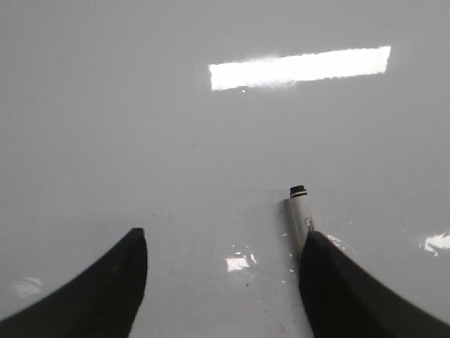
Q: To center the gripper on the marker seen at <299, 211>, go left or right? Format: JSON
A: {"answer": "right"}
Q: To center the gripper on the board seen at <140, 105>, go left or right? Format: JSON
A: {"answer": "left"}
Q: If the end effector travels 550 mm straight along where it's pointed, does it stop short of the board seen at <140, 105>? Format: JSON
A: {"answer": false}
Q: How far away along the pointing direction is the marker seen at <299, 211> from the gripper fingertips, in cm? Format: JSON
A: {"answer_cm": 17.2}
